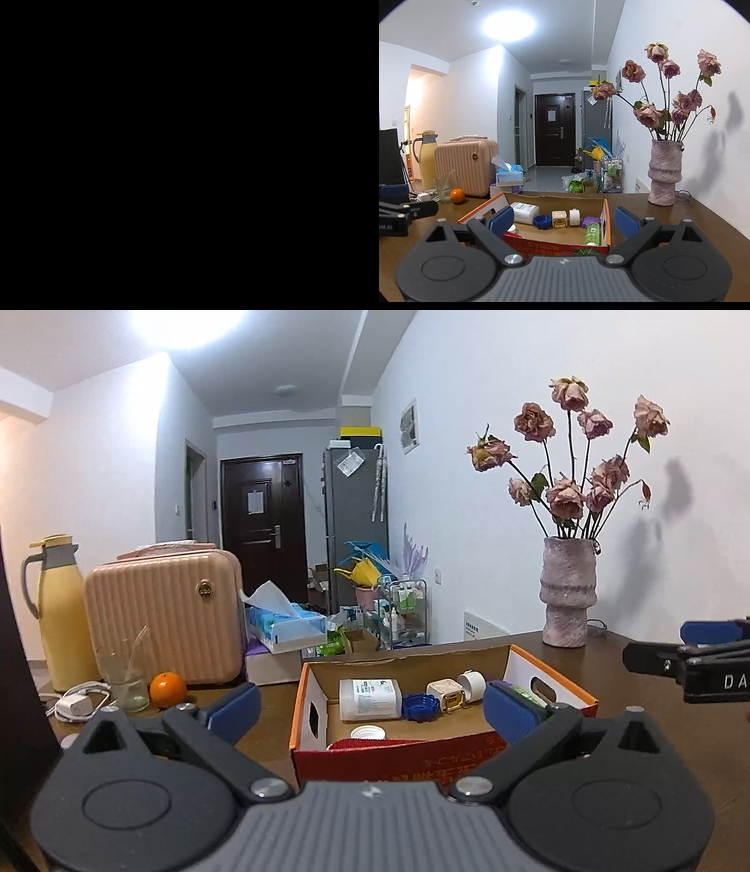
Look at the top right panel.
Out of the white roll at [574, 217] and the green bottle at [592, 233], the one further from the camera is the white roll.
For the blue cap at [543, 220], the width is 50 mm.
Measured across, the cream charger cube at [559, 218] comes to 40 mm.
